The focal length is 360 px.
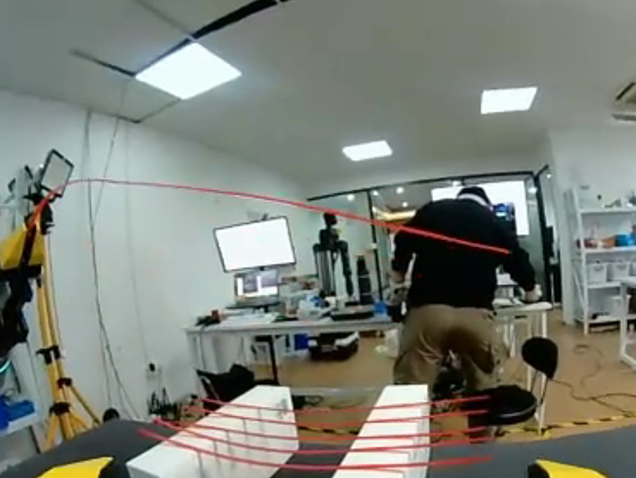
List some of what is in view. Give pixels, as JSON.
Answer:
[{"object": "tape", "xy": [316, 423]}]

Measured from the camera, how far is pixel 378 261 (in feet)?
19.199

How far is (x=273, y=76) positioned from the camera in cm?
277.5

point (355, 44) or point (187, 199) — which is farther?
point (187, 199)

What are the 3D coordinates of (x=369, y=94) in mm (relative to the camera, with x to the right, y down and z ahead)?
(476, -1402, 3266)

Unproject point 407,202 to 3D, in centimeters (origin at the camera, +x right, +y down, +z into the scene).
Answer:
(149.2, -63.9, 599.3)

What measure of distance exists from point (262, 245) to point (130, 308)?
122.0 centimetres

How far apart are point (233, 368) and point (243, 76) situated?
2.184 meters

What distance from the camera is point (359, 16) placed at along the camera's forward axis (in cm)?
205.3

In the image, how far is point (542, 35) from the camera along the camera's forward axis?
6.681 ft

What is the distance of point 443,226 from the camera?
1.472 metres

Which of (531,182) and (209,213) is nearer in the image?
(209,213)

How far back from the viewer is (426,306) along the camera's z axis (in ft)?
4.592

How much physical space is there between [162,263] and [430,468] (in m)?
3.145

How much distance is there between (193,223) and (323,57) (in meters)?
2.102

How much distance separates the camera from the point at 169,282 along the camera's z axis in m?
3.161

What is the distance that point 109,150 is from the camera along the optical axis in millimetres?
2685

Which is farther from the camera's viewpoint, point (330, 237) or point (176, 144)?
point (330, 237)
